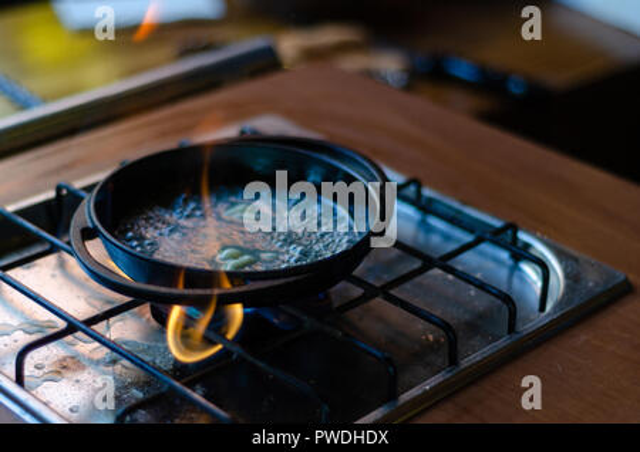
Which has more distance from the camera: the frying pan rim or the grate bar @ <67, 333>?
frying pan rim
Determine whether the bubbling liquid is located at a distance greater than 80 cm from the camera.
yes
How far away does the black frying pan sit from the point where this was shot, in centimeters? Leave out the unit.
115.0
Give me the range from the camera to the surface at <255, 243>. Answer in centimeters. Leave out the unit.
106.9
Tell me if the surface at <599, 290> is beyond 80 cm from the camera.
yes
depth from camera for the surface at <616, 188>
Answer in centimeters. Leave out the unit.
124.5
Estimate how far from the lens the surface at <216, 168> is. Answer in centimeters. Leave out the unit.
114.9
